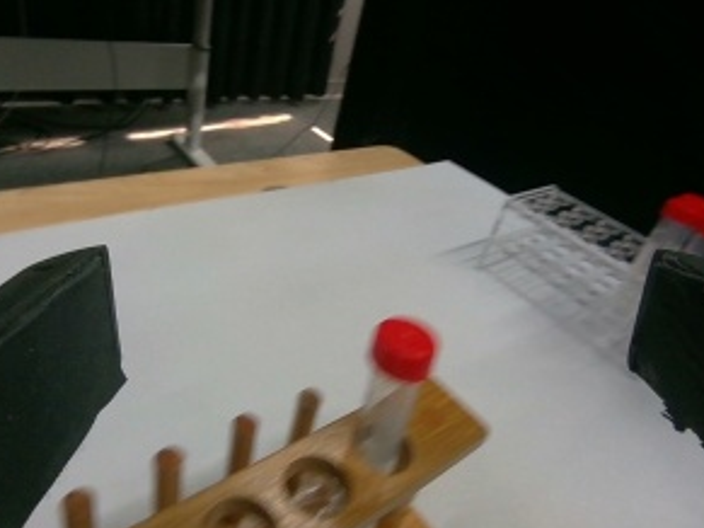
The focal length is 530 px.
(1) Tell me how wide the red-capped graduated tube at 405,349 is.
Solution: 1.6 cm
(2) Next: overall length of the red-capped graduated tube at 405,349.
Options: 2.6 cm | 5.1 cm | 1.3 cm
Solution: 5.1 cm
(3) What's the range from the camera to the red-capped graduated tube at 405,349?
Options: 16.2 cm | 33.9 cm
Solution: 16.2 cm
